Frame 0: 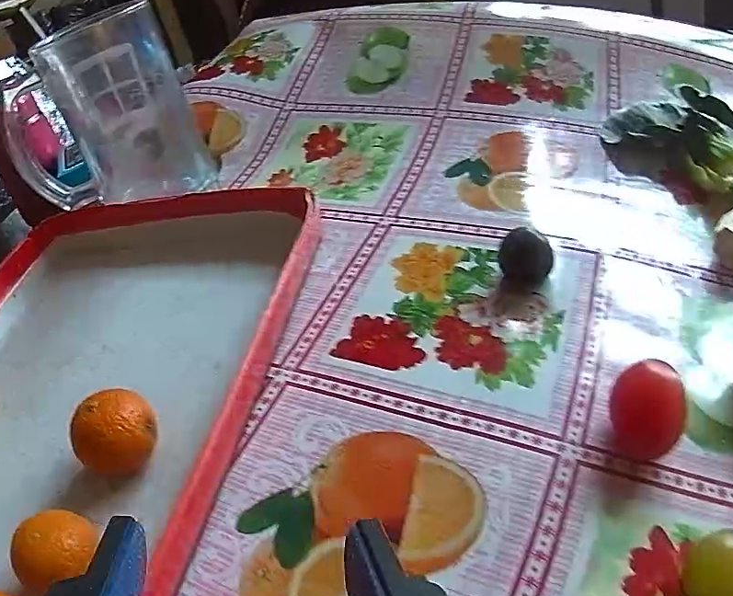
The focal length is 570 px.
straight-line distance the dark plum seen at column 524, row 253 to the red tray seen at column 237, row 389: 142 millimeters
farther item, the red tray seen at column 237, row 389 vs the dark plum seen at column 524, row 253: the dark plum
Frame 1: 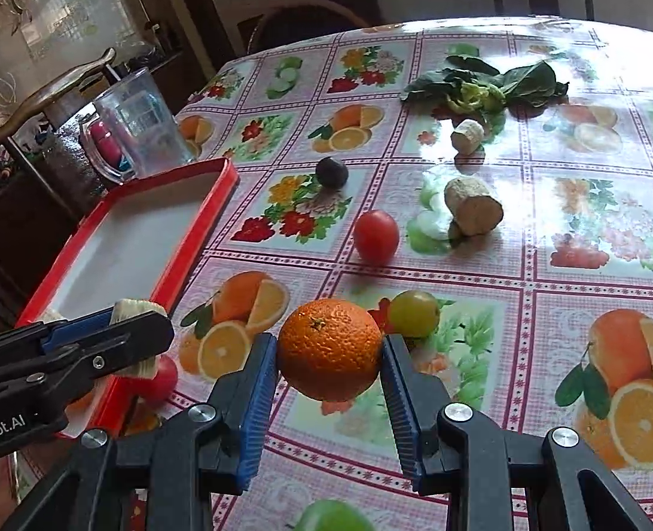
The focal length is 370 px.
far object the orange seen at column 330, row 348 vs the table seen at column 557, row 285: the table
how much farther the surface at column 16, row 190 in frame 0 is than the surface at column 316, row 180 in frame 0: 97 millimeters
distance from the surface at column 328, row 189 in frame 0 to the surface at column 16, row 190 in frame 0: 331 millimeters
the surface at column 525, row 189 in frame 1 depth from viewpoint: 242 millimeters
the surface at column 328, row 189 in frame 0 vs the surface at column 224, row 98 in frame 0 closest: the surface at column 328, row 189 in frame 0
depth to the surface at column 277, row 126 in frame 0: 431 millimeters
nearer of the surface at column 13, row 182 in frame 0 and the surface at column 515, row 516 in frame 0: the surface at column 515, row 516 in frame 0
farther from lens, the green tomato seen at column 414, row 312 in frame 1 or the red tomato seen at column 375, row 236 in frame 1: the red tomato
